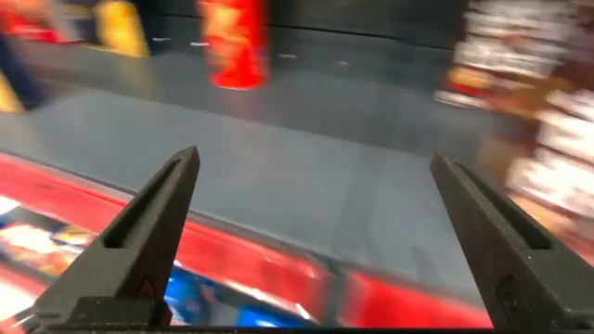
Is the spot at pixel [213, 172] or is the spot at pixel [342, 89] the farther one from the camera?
The spot at pixel [342, 89].
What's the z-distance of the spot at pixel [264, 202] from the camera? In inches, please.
Around 9.3 in.
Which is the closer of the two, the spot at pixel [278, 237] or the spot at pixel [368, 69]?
The spot at pixel [278, 237].
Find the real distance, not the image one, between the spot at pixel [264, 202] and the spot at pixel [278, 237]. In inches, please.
Around 1.1 in.
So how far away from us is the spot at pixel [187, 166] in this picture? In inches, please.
Around 4.4 in.
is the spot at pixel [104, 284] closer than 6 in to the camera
Yes.
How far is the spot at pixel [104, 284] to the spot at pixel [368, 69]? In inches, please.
Around 15.7 in.
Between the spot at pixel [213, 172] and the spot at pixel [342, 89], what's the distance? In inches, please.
Around 7.5 in.
